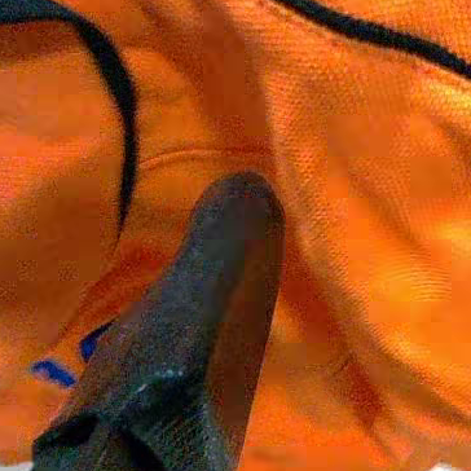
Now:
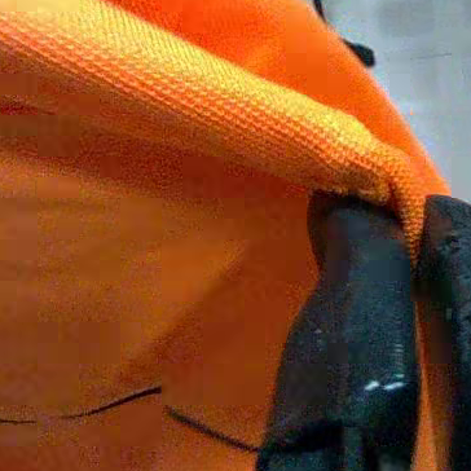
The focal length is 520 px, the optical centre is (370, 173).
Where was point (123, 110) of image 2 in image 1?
moved
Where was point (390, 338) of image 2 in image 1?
on the gripper
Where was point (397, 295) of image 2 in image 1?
on the gripper
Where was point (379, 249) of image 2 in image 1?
on the gripper
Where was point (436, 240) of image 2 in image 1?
on the gripper
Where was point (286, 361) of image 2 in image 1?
on the gripper
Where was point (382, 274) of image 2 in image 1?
on the gripper
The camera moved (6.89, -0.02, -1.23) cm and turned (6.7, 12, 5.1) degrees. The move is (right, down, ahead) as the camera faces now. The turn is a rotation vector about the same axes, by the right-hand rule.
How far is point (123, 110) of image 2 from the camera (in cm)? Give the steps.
Match in image 1: it moved, so can't triangulate
Depth ≈ 7.0 cm
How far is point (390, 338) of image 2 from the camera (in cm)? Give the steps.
Match in image 1: it moves with the camera, so can't triangulate
Depth ≈ 5.7 cm
